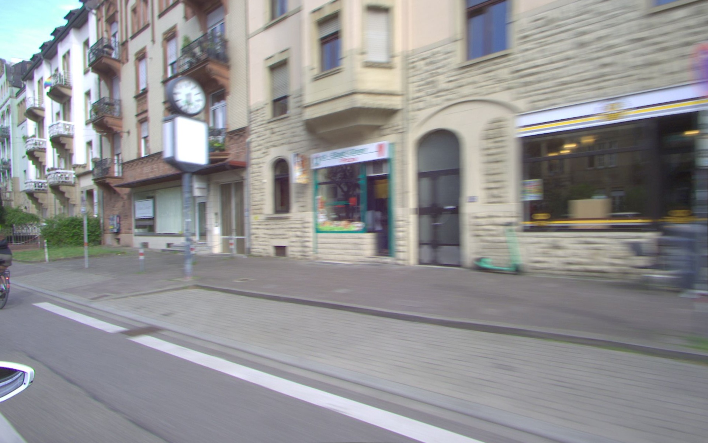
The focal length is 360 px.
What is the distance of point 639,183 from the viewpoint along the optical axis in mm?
11386

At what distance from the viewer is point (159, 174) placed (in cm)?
1974

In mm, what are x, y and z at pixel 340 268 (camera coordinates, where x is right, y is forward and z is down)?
(-387, 10382, 1110)

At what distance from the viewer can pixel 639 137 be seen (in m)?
10.9

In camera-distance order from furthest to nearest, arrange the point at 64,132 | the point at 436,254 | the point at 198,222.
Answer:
the point at 64,132 → the point at 198,222 → the point at 436,254

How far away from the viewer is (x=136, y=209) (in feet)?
71.0

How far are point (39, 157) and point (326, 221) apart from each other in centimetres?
3606

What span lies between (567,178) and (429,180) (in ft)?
19.3

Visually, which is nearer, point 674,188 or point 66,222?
point 674,188

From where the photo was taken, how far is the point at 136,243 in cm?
2165

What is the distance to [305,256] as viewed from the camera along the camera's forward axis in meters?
12.7

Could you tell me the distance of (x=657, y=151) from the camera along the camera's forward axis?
300 inches

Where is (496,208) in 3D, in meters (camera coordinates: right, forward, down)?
(3.45, 8.77, -0.47)

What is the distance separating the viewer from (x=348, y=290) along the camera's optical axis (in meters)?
7.33

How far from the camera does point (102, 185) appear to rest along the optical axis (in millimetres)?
23457

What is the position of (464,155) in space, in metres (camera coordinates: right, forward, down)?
(2.81, 9.25, -1.79)

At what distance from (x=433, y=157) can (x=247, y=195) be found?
8.14 metres

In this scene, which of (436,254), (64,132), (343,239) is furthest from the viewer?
(64,132)

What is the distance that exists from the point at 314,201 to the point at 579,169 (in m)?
9.11

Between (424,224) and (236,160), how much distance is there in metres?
8.99

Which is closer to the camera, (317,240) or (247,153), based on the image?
(317,240)

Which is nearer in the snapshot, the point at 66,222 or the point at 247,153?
the point at 247,153

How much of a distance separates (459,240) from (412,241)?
1311 mm
